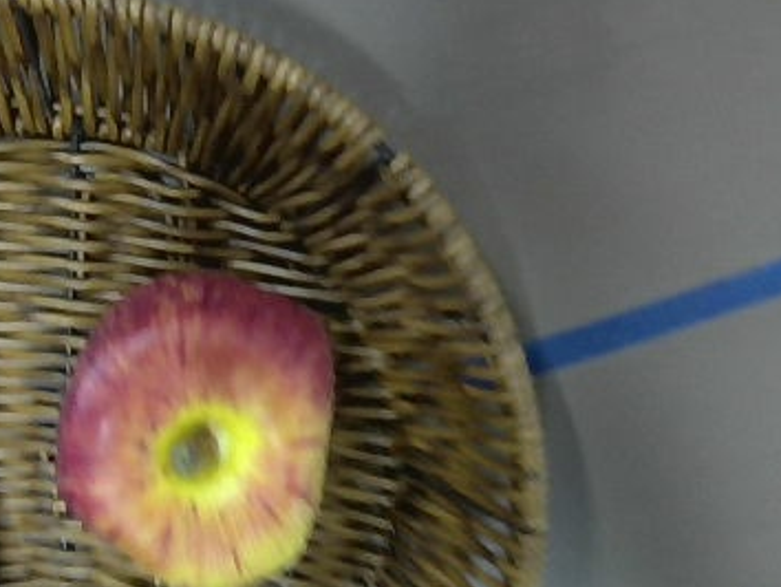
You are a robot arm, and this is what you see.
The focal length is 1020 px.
What depth would a depth sensor at the camera report for the apple at (197, 409)? Answer in meters. A rough figure will do.
Answer:
It's about 0.21 m away.
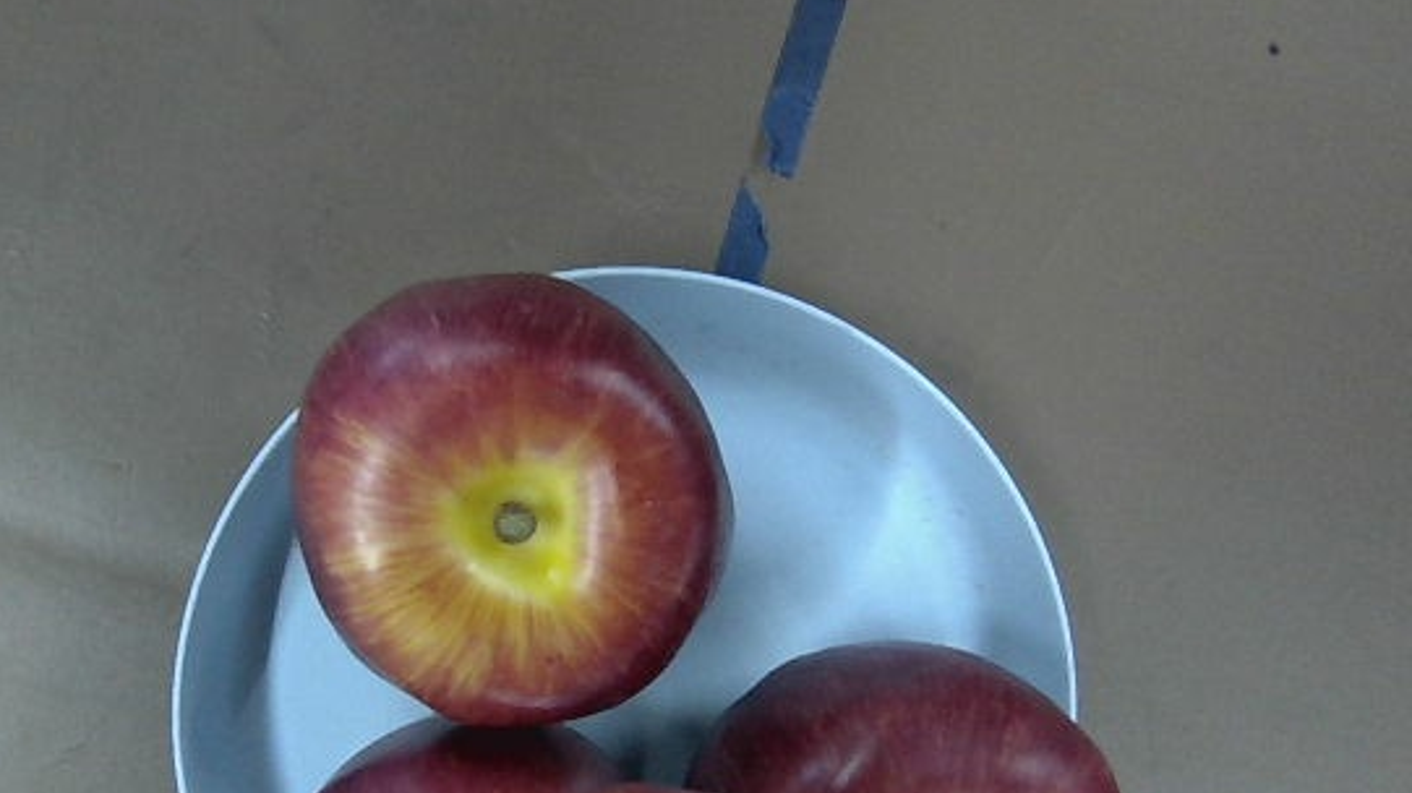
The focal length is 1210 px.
What depth would a depth sensor at the camera report for the plate? Answer in meters. A rough figure will do.
Answer:
It's about 0.25 m away.
